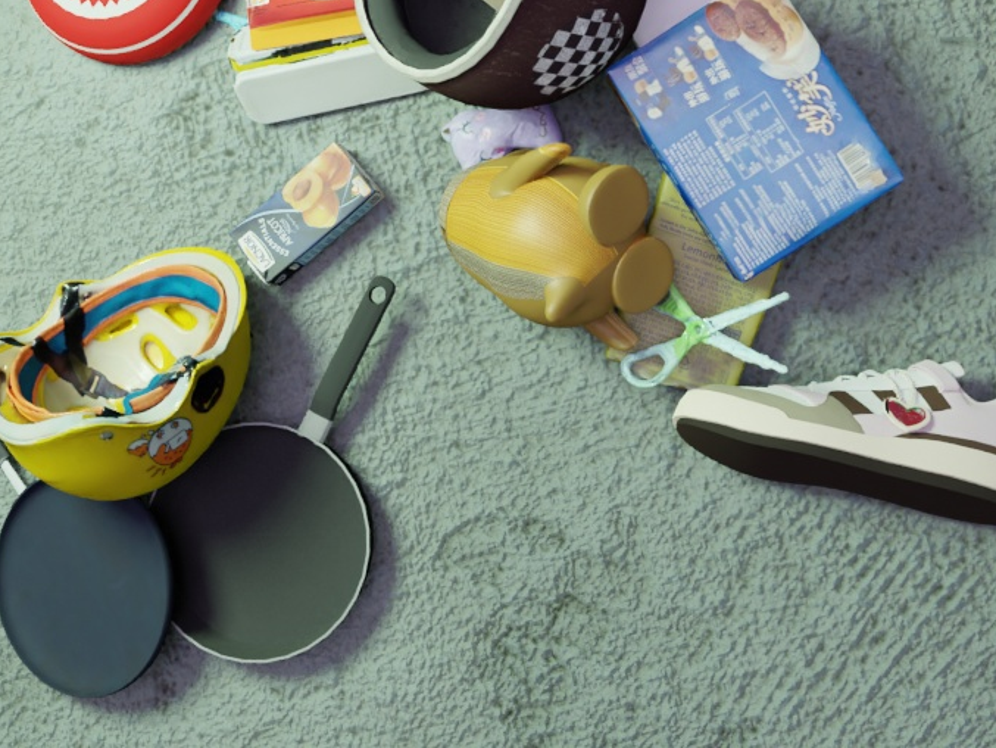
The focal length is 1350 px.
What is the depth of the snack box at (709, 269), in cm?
115.8
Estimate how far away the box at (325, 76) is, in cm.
122.3
